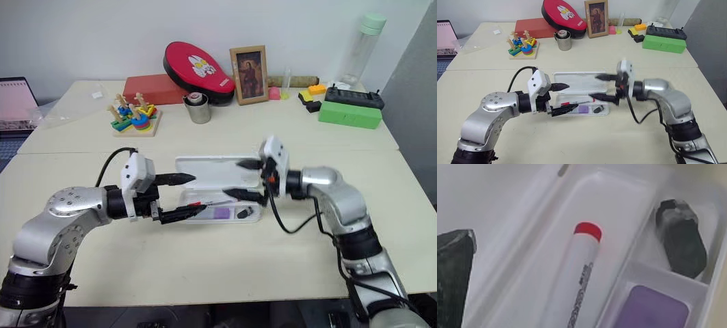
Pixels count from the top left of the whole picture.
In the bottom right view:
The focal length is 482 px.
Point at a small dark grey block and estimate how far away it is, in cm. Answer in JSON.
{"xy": [681, 237], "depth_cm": 22.8}
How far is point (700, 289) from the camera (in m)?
0.219
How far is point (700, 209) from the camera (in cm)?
25.7
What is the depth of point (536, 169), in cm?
23.7
